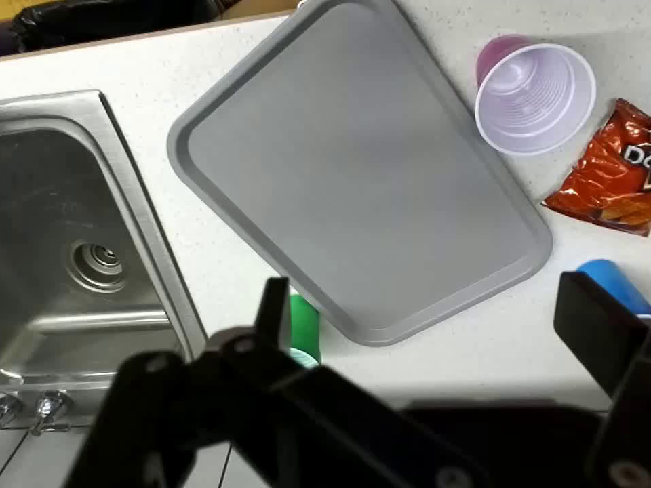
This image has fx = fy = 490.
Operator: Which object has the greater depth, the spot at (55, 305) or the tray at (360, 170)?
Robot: The spot at (55, 305).
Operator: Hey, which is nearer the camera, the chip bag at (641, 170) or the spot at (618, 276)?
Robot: The chip bag at (641, 170).
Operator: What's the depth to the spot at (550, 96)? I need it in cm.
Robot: Approx. 45.0 centimetres.
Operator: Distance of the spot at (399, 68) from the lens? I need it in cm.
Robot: Approx. 49.9 centimetres.
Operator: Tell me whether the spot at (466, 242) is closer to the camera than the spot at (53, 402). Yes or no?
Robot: Yes.
